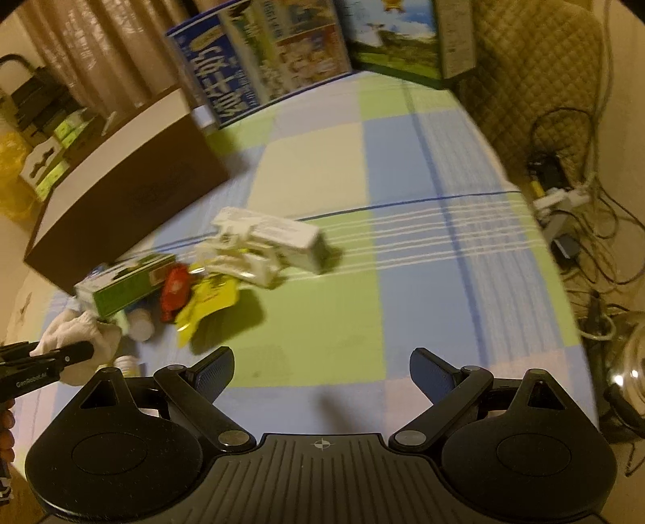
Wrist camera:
**i need the depth for point column 454, row 157
Tell me briefly.**
The camera is 305 mm from point column 454, row 157.

**Pick the nearer of point column 160, row 493 and point column 415, row 151. Tell me briefly.**
Looks like point column 160, row 493.

**Would point column 490, row 254 be farther from the viewpoint than point column 182, row 466? Reply YES or NO.**
YES

**depth from camera for point column 576, row 287
Tell me briefly.**
460 mm.

**How far is point column 360, row 169 from where the picture was taken? Tell me briefly.**
Roughly 332 mm from the viewpoint.

